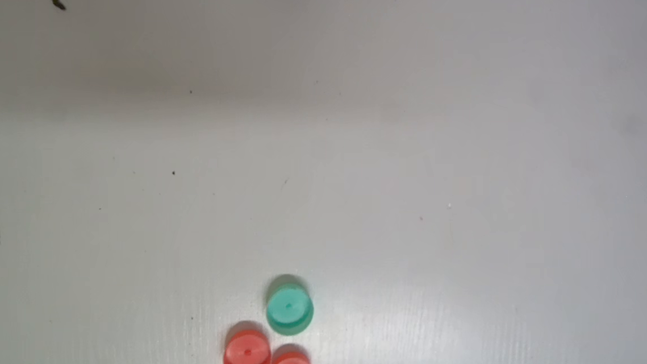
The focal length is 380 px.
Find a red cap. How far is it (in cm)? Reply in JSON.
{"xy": [248, 354], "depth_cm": 21.4}
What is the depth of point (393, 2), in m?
0.20
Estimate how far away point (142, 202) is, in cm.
19.3
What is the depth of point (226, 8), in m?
0.18
